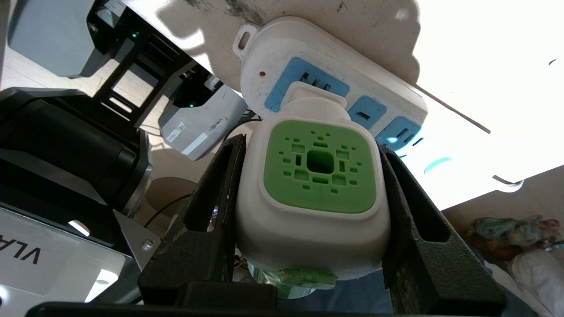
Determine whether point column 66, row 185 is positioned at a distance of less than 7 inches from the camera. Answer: no
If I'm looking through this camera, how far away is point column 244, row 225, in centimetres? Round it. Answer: ~8 centimetres
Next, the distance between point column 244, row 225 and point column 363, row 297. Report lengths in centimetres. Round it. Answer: ~130 centimetres
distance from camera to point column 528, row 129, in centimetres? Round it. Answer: ~19 centimetres
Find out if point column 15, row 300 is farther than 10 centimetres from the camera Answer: yes
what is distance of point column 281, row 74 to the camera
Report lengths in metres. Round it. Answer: ~0.15 metres
